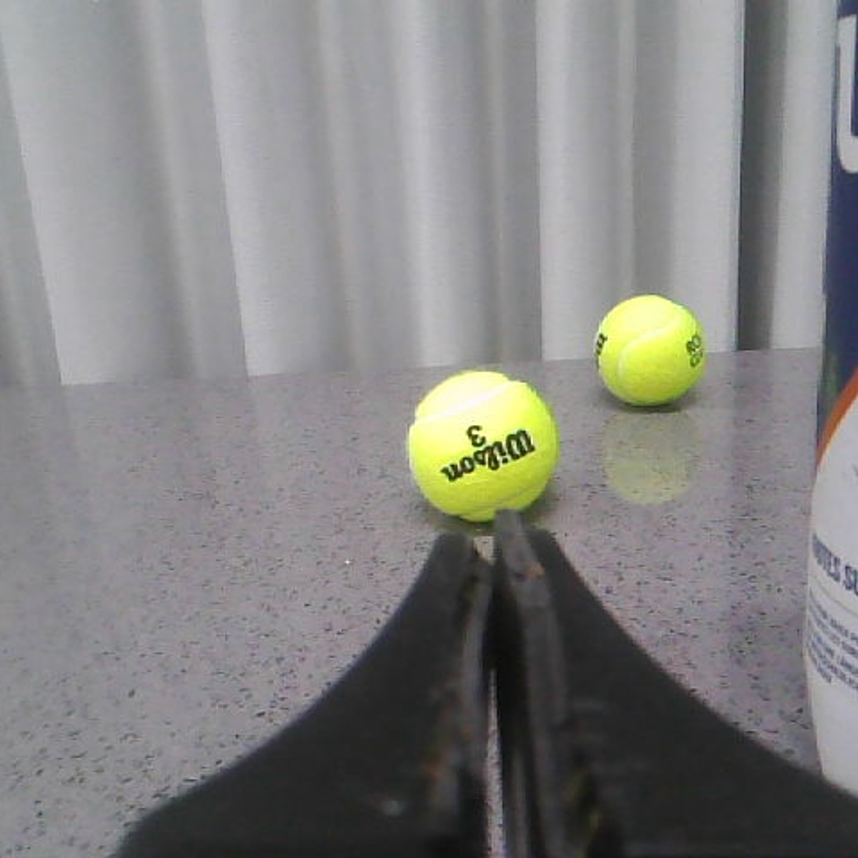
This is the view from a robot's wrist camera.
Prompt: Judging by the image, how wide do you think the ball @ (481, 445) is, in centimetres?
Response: about 6.5 cm

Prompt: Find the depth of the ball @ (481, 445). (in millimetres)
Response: about 368 mm

